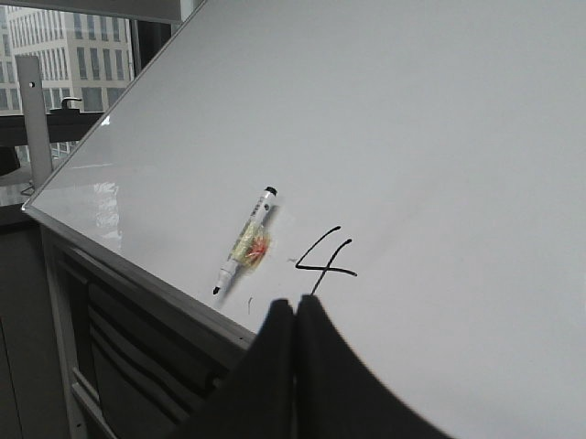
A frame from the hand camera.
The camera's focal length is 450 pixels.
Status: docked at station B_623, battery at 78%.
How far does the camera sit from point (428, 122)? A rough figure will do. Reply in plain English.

Maybe 0.46 metres.

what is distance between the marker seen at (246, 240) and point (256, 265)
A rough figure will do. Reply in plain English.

About 0.03 metres apart.

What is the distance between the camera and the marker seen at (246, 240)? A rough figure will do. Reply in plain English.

The depth is 0.47 metres.

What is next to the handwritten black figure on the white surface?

A marker is lying next to the handwritten figure.

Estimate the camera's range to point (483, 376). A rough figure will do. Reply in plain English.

0.30 metres.

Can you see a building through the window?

Yes, there is a building with rows of windows outside.

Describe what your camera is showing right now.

I see a tilted view of a white surface with a marker and a handwritten black figure on it, a dark gripper at the bottom, and a window at the upper left.

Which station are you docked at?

I am docked at station B_623.

